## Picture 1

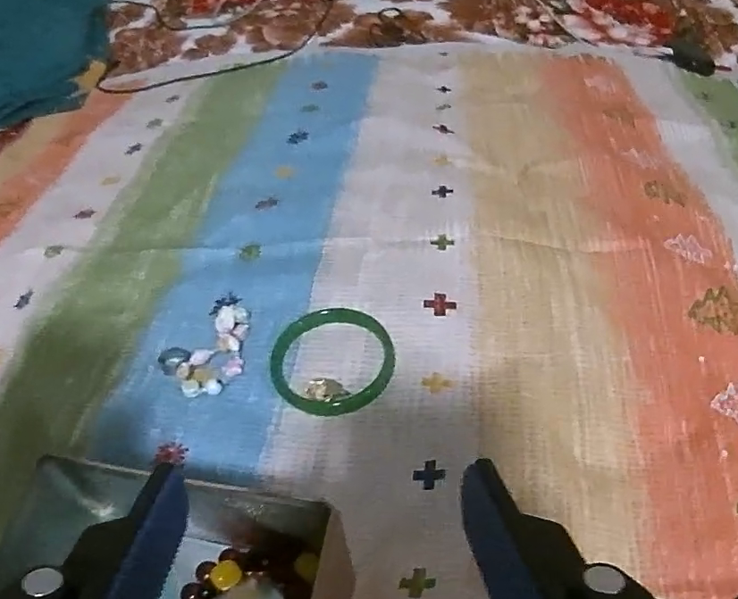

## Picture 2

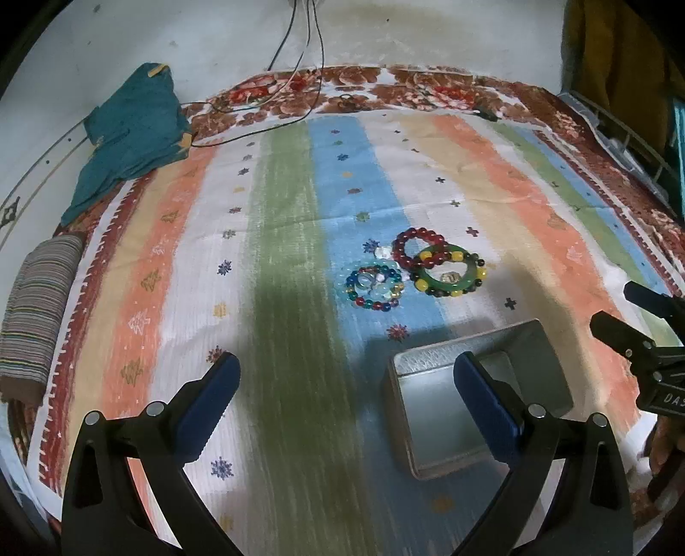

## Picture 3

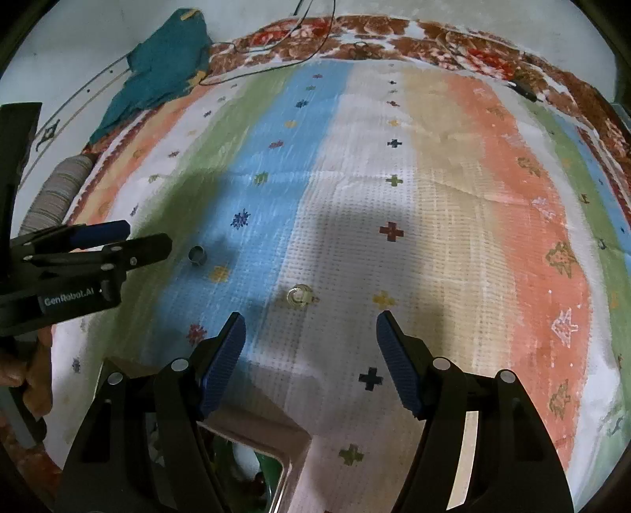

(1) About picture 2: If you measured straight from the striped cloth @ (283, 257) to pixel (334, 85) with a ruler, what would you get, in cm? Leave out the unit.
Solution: 71.6
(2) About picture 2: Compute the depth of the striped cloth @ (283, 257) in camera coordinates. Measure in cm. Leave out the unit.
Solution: 31.7
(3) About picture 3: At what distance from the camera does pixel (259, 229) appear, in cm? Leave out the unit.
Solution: 21.8
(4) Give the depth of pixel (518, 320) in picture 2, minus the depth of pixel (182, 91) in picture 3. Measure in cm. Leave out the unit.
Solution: -24.0
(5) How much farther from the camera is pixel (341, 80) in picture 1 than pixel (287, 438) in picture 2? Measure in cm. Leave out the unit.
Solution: 41.5
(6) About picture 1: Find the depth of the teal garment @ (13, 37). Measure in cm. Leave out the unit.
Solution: 72.9
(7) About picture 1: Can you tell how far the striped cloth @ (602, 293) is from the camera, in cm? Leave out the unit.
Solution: 33.4
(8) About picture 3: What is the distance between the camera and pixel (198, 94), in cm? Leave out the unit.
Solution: 45.3
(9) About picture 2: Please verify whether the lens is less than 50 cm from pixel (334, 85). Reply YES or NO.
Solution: NO
